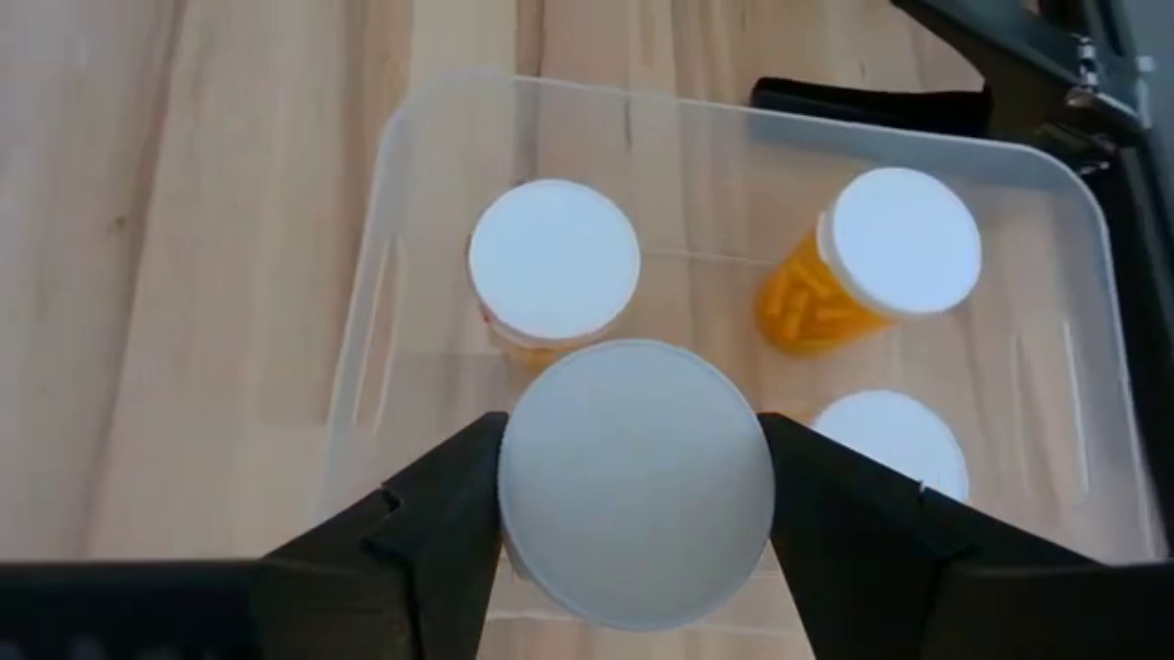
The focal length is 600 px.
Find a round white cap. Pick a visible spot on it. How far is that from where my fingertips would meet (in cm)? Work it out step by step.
Where the fingertips would meet: pixel (644, 436), depth: about 10.9 cm
Round white cap: pixel (877, 422), depth: about 15.6 cm
Forward = object depth - fingertip depth = 15.6 - 10.9 = 4.7 cm
Right of the fingertips: about 6.6 cm
Down from the fingertips: about 0.4 cm
Straight-line distance = sqrt(forward^2 + right^2 + down^2) = sqrt(4.7^2 + 6.6^2 + 0.4^2) = 8.1 cm
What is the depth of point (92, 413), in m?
0.206
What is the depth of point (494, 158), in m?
0.242
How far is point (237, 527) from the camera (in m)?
0.201
